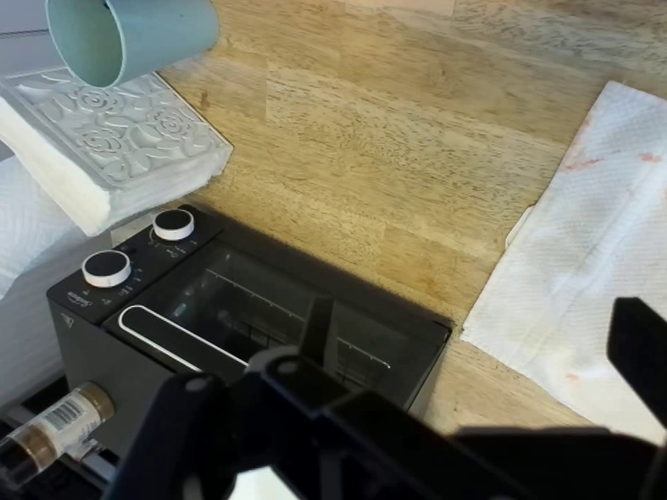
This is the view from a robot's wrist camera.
estimated depth of the spot at column 23, row 33: 58 in
the spot at column 361, row 254 z distance from camera: 22 in
the spot at column 401, row 473 z distance from camera: 3 in
the spot at column 342, row 154 range from camera: 20 in
